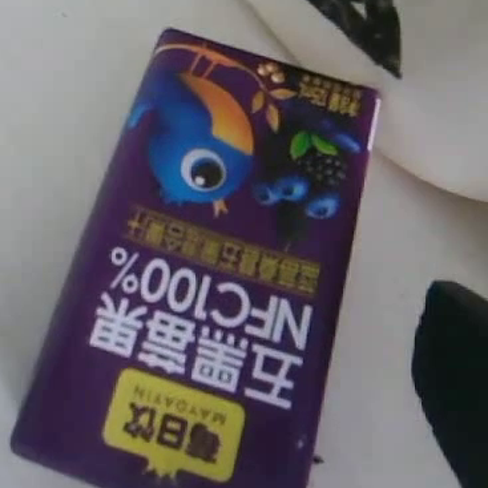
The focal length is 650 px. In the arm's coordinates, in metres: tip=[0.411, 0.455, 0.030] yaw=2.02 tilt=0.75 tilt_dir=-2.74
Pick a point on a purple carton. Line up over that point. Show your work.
Purple carton: at (210, 270)
Spot straight below the gripper: (164, 322)
Gap right in the picture ≈ 0.008 m
Gap up in the picture ≈ 0.008 m
Picture right, in the arm's axes = (cos(yaw), sin(yaw)) = (cos(2.02), sin(2.02)) = (-0.434, 0.901)
Picture up, in the arm's axes = (-sin(yaw), cos(yaw)) = (-0.901, -0.434)
Move = gap right × picture right + gap up × picture up = 0.008 × (-0.434, 0.901) + 0.008 × (-0.901, -0.434) = (-0.011, 0.004) m
New position = tip + move = (0.411, 0.455) + (-0.011, 0.004) = (0.400, 0.459) m
Distance to move = √((-0.011)² + 0.004²) = 0.012 m
Lined up before the move (within 0.02 m)? 0.012 < 0.02, so yes
